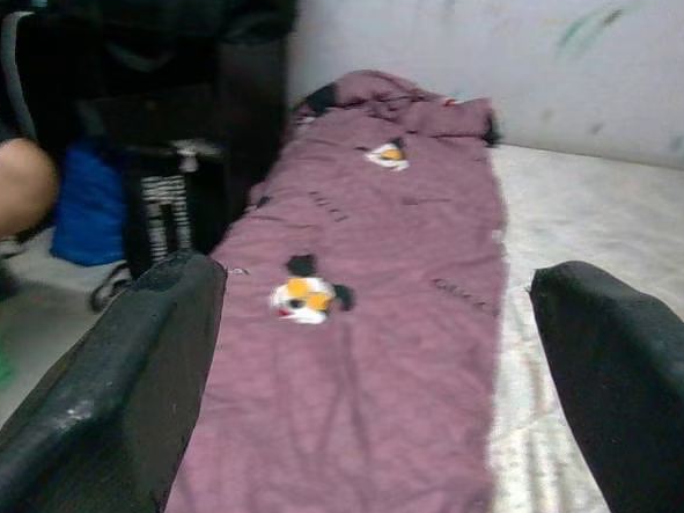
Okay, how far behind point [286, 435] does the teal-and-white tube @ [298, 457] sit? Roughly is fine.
I can't find the teal-and-white tube in this picture.
Where in the image do you see the blanket, and how far from the camera (in mm)?
[367, 330], 589 millimetres
